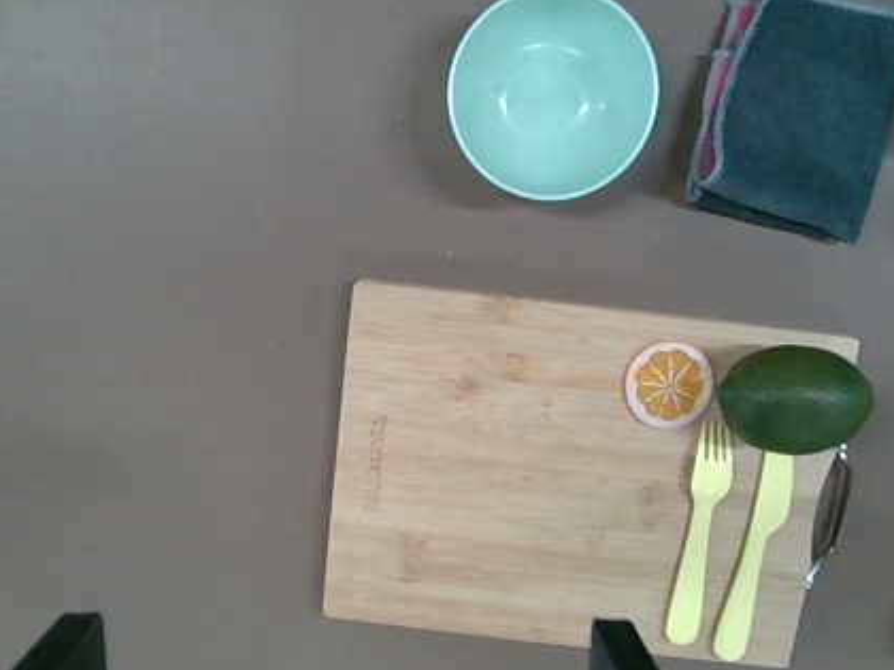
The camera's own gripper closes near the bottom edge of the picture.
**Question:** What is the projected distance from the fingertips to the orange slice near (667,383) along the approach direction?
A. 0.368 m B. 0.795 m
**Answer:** A

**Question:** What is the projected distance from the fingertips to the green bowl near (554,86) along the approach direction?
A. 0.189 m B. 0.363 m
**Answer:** B

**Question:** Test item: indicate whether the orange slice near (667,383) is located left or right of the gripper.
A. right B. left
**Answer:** A

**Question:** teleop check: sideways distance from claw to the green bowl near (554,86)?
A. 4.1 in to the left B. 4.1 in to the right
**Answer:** B

